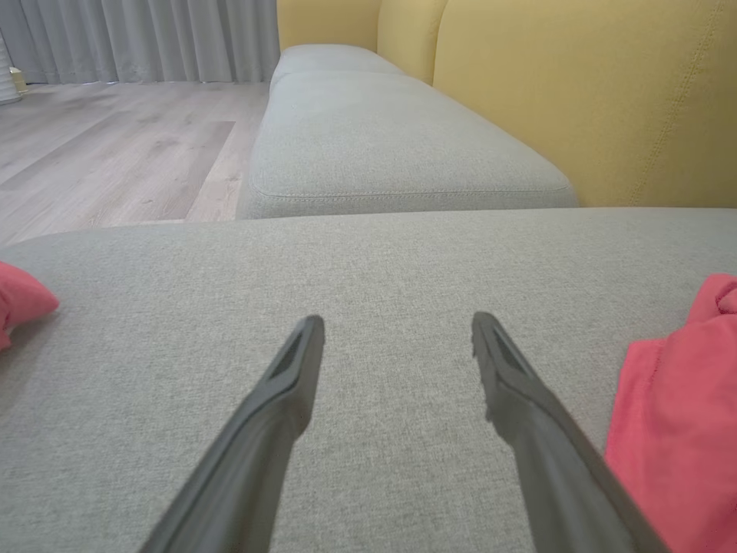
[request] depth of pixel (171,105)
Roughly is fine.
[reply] Roughly 100 inches
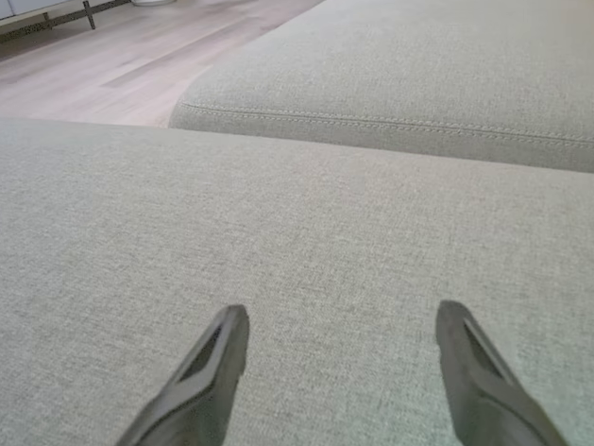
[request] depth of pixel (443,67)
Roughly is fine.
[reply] Roughly 20 inches
